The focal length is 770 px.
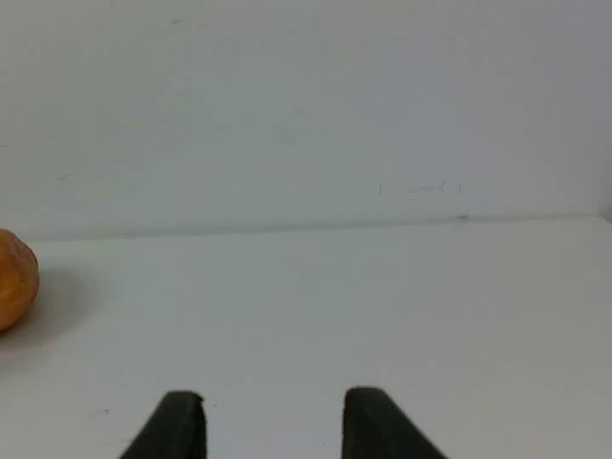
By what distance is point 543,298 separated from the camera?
51.8cm

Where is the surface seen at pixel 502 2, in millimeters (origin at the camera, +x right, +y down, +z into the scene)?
(131, -152, 534)

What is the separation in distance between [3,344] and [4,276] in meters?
0.047

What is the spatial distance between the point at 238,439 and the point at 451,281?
0.211 m

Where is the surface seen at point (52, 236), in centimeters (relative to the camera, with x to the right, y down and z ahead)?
(-20.0, 0.5, 59.3)

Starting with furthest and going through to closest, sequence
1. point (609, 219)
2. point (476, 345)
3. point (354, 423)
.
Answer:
point (609, 219), point (476, 345), point (354, 423)

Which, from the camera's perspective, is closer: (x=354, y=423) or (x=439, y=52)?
(x=354, y=423)

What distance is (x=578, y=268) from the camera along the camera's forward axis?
55.2 centimetres

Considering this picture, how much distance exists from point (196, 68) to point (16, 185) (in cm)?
16.6

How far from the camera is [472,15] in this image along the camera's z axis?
53.7 centimetres

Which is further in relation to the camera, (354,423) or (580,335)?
(580,335)

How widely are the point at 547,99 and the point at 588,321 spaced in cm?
17.0

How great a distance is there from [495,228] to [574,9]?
0.542 ft

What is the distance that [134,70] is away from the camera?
21.12 inches

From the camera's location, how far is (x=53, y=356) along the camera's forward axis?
44.8 centimetres

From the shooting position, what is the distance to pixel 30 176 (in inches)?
22.38

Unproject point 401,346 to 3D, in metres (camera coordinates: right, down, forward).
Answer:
(0.057, 0.070, 0.463)

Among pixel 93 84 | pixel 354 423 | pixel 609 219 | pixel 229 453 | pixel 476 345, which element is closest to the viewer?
pixel 354 423

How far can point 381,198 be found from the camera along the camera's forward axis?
0.601 metres

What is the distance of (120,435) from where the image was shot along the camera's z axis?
0.388m

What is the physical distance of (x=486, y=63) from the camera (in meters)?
0.555

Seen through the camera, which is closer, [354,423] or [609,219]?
[354,423]

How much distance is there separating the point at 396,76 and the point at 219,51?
126 mm
